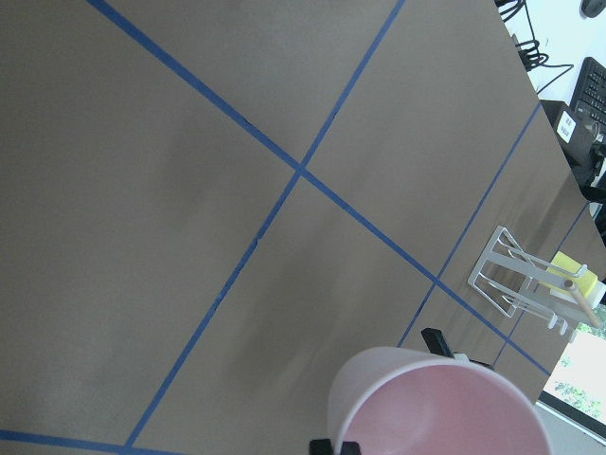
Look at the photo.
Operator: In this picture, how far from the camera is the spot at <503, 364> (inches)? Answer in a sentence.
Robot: The distance from the camera to the spot at <503, 364> is 42.9 inches.
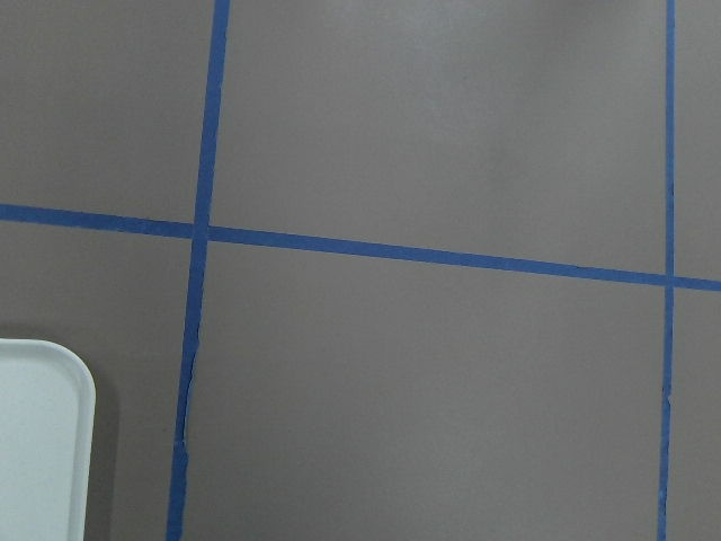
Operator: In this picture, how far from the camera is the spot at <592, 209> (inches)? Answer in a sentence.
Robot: The distance from the camera to the spot at <592, 209> is 17.5 inches.
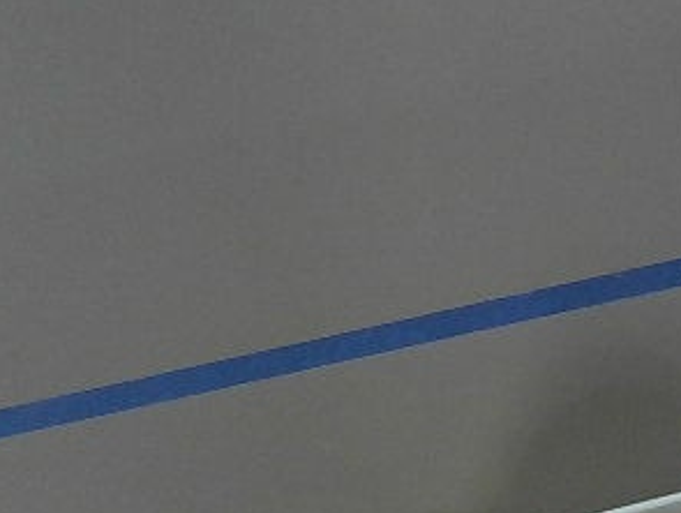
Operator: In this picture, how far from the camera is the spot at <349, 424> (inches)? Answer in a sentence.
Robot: The distance from the camera to the spot at <349, 424> is 14.8 inches.
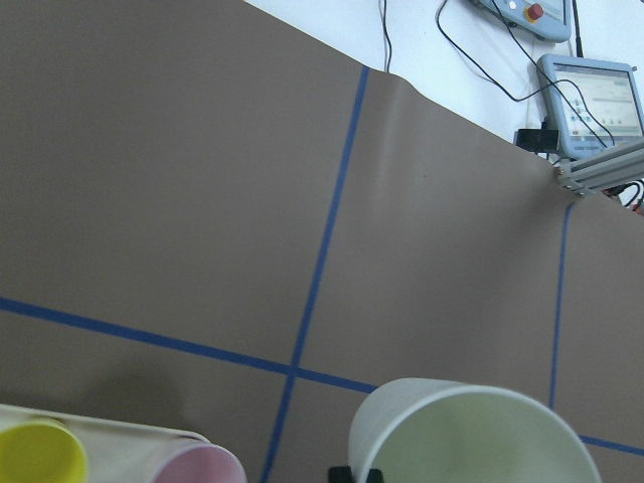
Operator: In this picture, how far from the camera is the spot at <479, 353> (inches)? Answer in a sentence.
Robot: The distance from the camera to the spot at <479, 353> is 24.1 inches.
